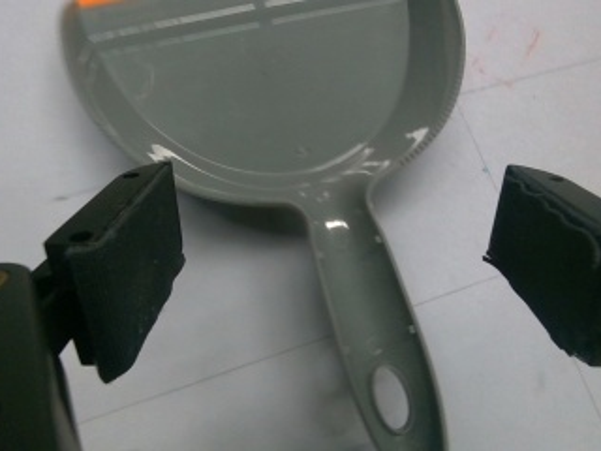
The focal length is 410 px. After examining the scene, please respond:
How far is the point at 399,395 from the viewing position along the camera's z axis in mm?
168

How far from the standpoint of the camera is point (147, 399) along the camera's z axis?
0.529ft

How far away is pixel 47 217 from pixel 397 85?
175 mm

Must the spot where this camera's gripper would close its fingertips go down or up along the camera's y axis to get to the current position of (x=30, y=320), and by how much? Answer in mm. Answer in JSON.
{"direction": "down", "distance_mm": 18}

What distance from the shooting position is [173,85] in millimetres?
200

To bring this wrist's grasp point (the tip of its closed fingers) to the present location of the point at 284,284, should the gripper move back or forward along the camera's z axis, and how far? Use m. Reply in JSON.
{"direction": "forward", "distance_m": 0.070}

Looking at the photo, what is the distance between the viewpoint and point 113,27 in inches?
8.07

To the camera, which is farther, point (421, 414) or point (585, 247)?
point (421, 414)

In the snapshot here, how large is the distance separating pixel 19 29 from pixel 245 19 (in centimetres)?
11.0

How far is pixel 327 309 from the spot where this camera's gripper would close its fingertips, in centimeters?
7.7

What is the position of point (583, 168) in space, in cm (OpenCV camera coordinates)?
(14.3, -2.9, 20.0)

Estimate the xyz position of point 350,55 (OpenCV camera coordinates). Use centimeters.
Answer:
(2.6, -8.8, 20.9)

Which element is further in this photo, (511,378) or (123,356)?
(511,378)

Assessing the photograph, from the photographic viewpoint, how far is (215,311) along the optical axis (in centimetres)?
17.3

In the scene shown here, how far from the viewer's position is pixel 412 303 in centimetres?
17.8

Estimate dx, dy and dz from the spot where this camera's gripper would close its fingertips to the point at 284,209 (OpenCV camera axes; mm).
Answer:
(-15, -3, 78)

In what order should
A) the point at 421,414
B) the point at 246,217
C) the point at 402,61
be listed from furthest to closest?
the point at 402,61
the point at 246,217
the point at 421,414

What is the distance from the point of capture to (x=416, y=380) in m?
0.16

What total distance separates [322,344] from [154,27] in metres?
0.17

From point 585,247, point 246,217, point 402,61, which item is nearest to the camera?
point 585,247

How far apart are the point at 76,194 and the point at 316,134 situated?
11.2 centimetres

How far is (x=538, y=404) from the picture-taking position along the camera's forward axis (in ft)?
0.56

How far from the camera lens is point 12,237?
0.17 meters

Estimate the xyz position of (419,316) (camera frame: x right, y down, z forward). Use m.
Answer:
(0.052, 0.040, 0.177)

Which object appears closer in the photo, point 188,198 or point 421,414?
point 421,414

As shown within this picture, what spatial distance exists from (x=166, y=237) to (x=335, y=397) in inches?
4.26

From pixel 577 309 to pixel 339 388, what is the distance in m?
0.11
